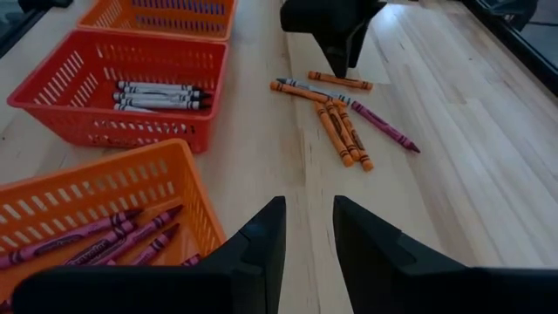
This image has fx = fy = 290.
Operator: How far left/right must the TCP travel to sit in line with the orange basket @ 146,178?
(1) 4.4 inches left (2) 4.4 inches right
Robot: 1
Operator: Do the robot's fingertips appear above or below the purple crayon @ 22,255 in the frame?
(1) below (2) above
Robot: 2
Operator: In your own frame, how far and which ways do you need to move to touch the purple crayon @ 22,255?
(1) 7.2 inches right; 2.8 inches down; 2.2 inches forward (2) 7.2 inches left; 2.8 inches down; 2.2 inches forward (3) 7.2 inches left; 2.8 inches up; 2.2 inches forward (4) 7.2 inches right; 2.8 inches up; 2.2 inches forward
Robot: 2
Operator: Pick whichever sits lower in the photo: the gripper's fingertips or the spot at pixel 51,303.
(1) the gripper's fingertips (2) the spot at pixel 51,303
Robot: 2
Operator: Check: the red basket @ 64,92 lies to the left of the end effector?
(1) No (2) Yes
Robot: 2
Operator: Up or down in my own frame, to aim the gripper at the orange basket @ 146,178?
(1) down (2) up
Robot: 1
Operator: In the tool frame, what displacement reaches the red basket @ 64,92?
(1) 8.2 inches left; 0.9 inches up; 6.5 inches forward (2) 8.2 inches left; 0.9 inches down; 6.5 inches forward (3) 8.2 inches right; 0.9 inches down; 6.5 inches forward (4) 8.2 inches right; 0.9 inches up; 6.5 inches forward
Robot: 1
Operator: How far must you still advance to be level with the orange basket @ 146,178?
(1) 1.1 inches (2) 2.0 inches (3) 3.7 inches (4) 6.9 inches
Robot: 3
